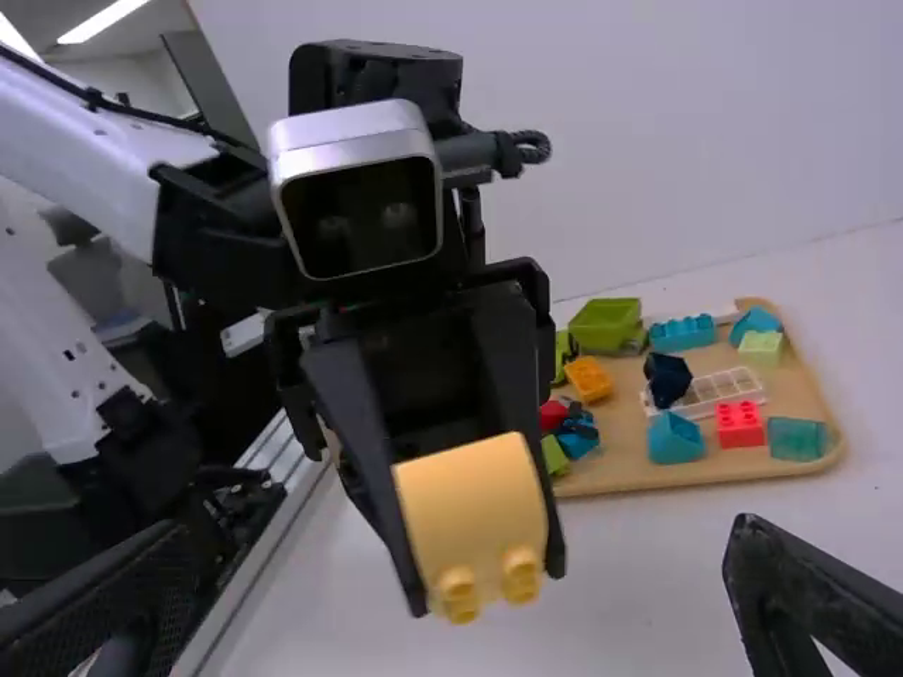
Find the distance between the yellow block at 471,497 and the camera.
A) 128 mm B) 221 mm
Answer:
A
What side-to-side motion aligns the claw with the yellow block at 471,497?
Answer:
4 mm right
